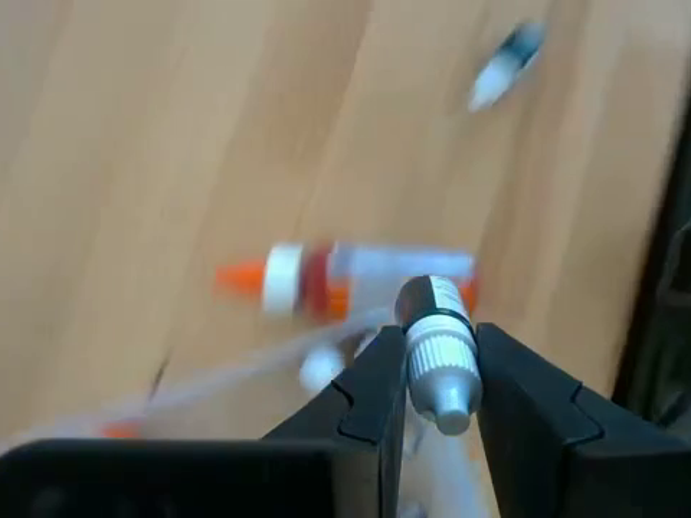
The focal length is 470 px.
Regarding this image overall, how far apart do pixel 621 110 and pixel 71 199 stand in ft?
0.982

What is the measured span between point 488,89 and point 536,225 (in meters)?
0.077

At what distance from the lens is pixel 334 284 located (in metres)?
0.208

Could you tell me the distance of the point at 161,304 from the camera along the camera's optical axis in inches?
9.25

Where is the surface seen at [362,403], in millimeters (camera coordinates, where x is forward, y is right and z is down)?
(67, 3, 21)

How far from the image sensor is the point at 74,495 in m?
0.038

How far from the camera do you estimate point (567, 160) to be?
0.254m

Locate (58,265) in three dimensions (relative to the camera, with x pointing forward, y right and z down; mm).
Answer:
(234, -138, 3)

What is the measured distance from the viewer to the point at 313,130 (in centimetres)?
24.5

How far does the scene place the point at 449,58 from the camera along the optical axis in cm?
25.3

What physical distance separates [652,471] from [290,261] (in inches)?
7.39

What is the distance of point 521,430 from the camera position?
0.225ft

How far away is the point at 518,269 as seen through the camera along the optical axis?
0.812ft

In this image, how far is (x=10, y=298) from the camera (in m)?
0.231

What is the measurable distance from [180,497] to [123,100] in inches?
9.69

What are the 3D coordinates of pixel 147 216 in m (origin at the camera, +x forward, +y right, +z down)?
(0.238, -0.097, -0.021)

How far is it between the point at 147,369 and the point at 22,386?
5.7 cm

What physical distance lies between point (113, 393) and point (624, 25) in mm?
343
